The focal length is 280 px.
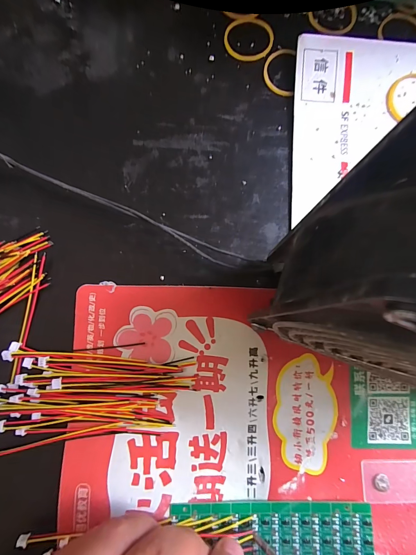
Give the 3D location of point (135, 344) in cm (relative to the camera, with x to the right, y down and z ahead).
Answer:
(-4.0, 3.7, 15.6)

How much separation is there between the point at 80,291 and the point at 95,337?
0.026 meters

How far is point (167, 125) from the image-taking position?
0.172 m

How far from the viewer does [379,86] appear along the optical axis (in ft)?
0.563

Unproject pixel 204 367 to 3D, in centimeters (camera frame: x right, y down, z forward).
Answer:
(-0.2, 4.8, 15.1)

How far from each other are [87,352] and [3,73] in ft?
0.577

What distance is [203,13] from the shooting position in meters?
0.180

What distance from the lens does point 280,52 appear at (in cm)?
17.7

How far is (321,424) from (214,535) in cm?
7.6

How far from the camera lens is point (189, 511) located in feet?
0.466

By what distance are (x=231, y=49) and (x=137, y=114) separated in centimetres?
7.2

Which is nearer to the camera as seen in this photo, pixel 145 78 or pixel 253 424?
pixel 253 424

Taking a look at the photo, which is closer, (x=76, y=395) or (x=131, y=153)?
(x=76, y=395)

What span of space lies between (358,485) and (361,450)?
0.017 m

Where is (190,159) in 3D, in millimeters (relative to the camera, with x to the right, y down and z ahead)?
(-10, -70, 171)

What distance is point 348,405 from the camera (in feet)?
0.502

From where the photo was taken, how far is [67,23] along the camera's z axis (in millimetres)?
176

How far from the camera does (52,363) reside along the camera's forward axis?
0.496 feet

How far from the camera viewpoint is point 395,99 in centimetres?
17.1

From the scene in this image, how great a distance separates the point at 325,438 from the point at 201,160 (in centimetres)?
17.0

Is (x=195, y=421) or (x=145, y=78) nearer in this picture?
(x=195, y=421)
